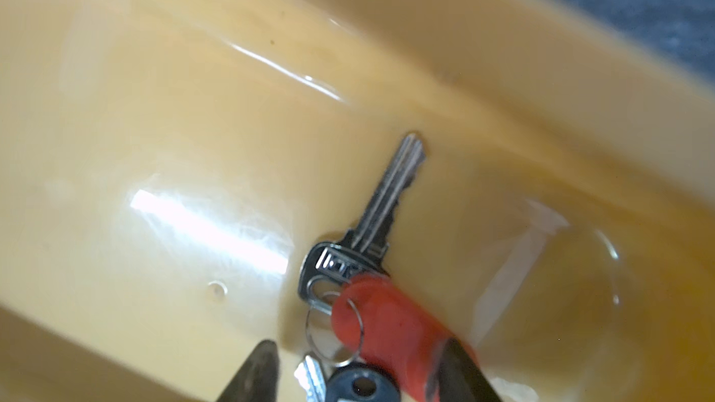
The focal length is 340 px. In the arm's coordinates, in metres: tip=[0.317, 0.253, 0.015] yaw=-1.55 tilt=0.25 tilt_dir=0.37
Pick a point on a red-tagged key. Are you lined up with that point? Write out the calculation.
Red-tagged key: at (406, 334)
Where the gripper would land: (360, 348)
Offset right in the image ~ 0.012 m
Offset up in the image ~ 0.006 m
Image right, in the arm's axes = (cos(yaw), sin(yaw)) = (cos(-1.55), sin(-1.55)) = (0.021, -1.000)
Image up, in the arm's axes = (-sin(yaw), cos(yaw)) = (1.000, 0.021)
Move = offset right * image right + offset up * image up = 0.012 * (0.021, -1.000) + 0.006 * (1.000, 0.021) = (0.006, -0.012) m
Goal = tip + move = (0.317, 0.253) + (0.006, -0.012) = (0.323, 0.241) m
Distance to move = sqrt(0.006**2 + (-0.012)**2) = 0.013 m
Lined up (within 0.02 m)? 0.013 < 0.02, so yes
